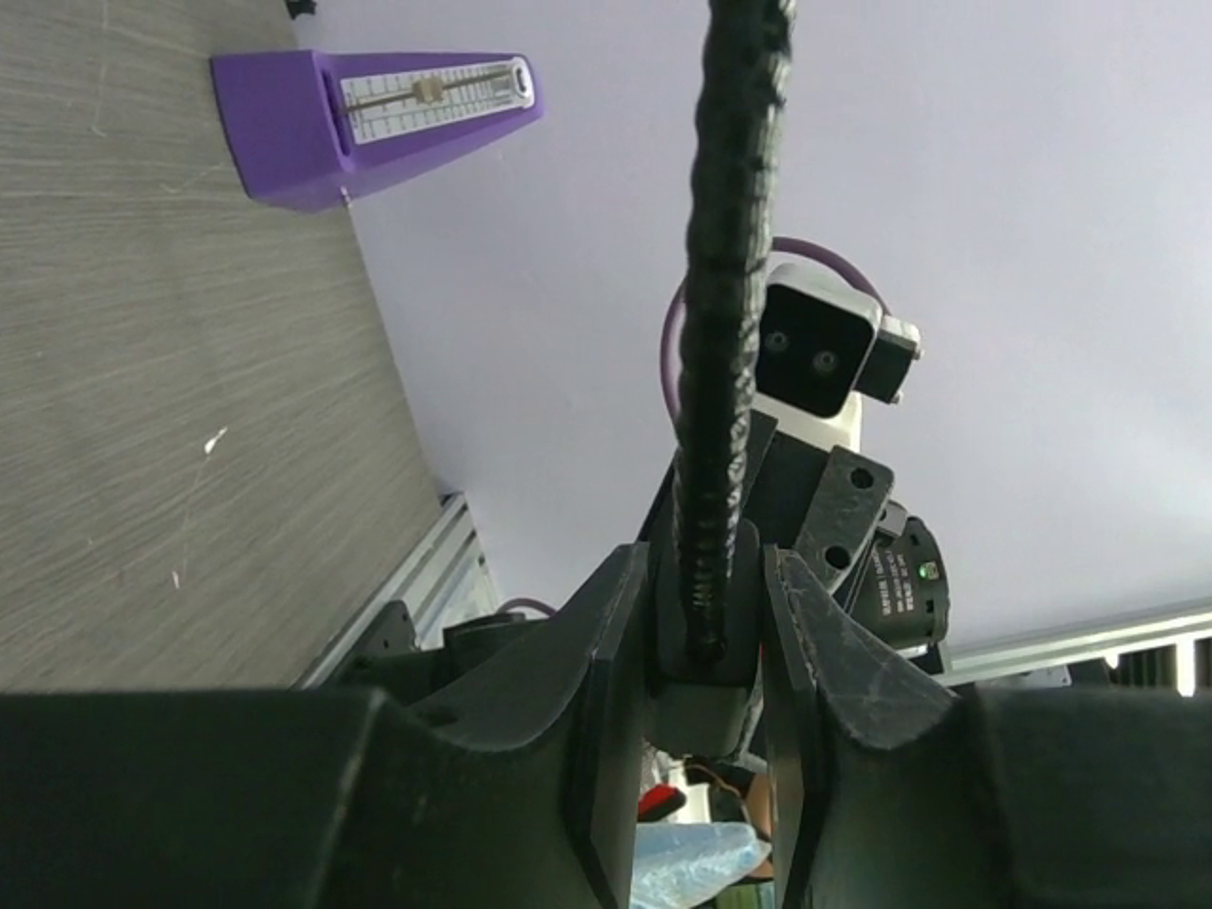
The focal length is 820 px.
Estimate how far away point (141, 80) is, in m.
0.458
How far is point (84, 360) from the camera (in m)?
0.378
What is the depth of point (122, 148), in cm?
43.3
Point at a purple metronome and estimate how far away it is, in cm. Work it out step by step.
Pixel: (343, 122)
Edge pixels: (224, 131), (512, 131)
Apparent span = 512 - 224 = 288 px
True span: about 18.6 cm
Distance from the camera = focal length * true span / apparent span = 820 * 18.6 / 288 = 53.0 cm
